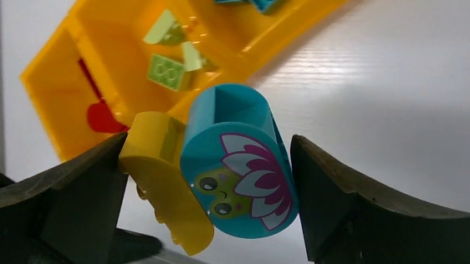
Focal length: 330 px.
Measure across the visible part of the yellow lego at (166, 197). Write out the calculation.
Real size ≈ 6.1 cm
Edge pixels: (143, 112), (179, 245)
Size in pixels = √((179 − 143)² + (245 − 112)²) = 138 px
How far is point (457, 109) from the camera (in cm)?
27.2
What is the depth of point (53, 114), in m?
0.41
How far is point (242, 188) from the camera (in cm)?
12.4
